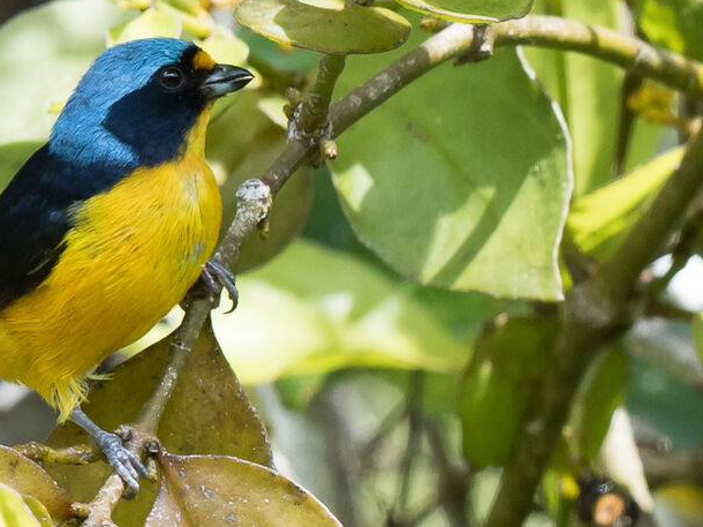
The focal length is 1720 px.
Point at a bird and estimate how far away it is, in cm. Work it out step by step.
Location: (95, 232)
Endpoints: (19, 381), (191, 45)
Apparent size = √((191 − 19)² + (381 − 45)²) = 377 px
Physical size ≈ 8.0 cm
Depth = focal length × physical size / apparent size = 1720 × 8.0 / 377 = 36.5 cm
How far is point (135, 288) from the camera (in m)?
0.342
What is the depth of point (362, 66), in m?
0.326
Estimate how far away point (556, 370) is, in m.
0.341
